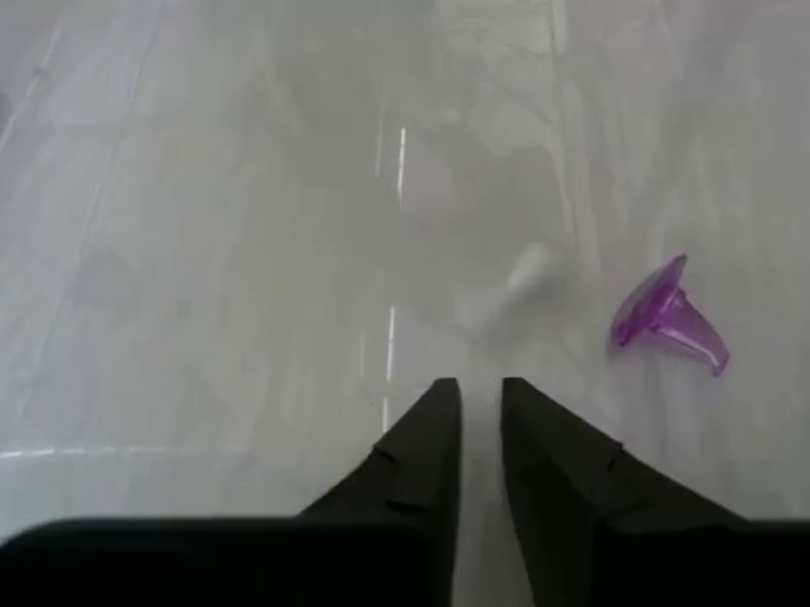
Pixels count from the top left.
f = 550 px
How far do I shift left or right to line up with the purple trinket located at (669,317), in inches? right: 1.5 in
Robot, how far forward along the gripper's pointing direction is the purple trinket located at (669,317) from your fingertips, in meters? 0.007 m
